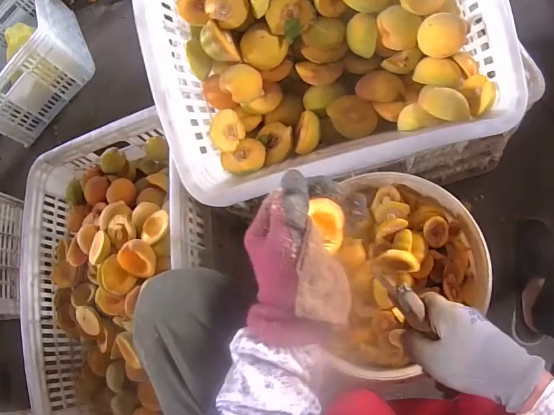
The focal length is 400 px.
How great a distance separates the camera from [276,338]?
288mm

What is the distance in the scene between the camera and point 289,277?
29.1 centimetres

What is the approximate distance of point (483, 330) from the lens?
266mm

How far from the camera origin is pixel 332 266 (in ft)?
0.98

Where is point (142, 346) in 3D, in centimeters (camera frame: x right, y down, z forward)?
(-12.9, 12.3, 33.8)

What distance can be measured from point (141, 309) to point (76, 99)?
0.98 meters

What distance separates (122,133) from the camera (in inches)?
25.12

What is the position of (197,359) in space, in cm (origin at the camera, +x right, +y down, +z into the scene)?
(-7.3, 12.9, 32.4)

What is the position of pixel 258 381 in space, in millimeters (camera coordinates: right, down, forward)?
(-18, 131, 283)

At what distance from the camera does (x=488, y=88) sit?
1.201 feet

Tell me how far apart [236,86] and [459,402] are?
49.2 cm

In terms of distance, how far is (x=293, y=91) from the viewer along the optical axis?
0.50 m

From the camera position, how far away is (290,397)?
0.957ft

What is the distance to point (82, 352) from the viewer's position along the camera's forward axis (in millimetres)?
652
